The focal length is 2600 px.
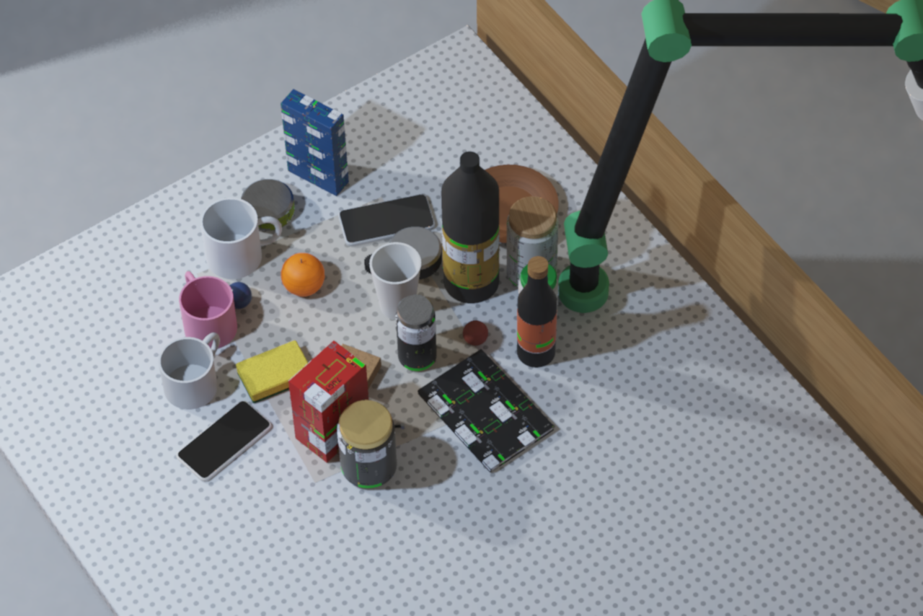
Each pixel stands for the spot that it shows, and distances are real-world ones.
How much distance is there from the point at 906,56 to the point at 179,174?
1906 mm

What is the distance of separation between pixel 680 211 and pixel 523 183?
26.7 centimetres

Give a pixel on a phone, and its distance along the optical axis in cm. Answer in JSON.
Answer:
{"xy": [223, 441], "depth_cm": 393.5}

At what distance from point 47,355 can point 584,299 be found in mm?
837

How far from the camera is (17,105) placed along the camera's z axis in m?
5.239

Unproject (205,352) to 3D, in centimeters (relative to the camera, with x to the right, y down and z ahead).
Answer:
(-39.0, 6.8, 397.1)

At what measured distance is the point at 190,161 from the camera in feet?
16.907

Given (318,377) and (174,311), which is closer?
(318,377)

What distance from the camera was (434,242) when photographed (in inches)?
161.80

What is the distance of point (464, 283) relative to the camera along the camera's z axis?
13.261ft

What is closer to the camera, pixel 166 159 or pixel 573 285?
pixel 573 285

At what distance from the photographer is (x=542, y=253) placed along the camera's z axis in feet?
13.171

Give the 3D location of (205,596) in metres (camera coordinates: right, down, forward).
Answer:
(-0.373, 0.421, 3.792)

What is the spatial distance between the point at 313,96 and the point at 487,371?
1395 millimetres

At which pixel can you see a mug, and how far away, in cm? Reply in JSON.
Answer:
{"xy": [208, 309], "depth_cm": 407.9}

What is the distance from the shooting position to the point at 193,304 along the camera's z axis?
4.059 meters

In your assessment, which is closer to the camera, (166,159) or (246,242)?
(246,242)

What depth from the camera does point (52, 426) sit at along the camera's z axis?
396.3 centimetres

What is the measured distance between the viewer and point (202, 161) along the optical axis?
515.3 cm
